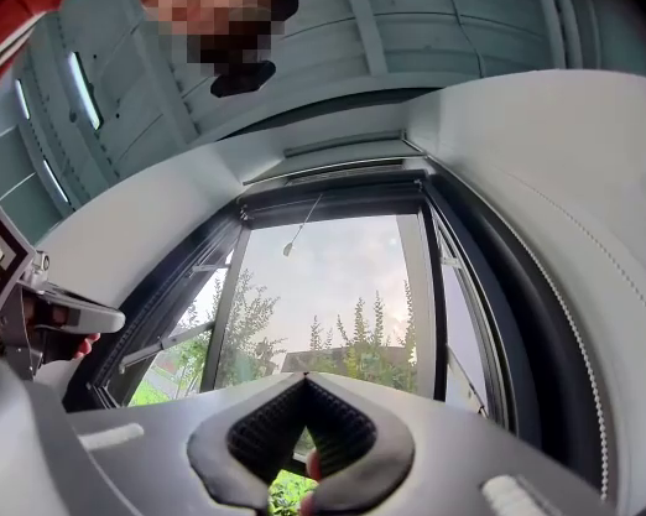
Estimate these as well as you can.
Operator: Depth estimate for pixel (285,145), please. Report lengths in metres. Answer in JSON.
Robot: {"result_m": 1.187}
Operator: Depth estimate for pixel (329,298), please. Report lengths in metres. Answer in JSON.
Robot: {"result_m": 0.529}
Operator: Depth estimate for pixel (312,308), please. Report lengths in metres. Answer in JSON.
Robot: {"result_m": 0.528}
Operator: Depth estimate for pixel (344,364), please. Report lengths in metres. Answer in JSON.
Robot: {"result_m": 0.433}
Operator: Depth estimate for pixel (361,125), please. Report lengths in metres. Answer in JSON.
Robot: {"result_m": 1.040}
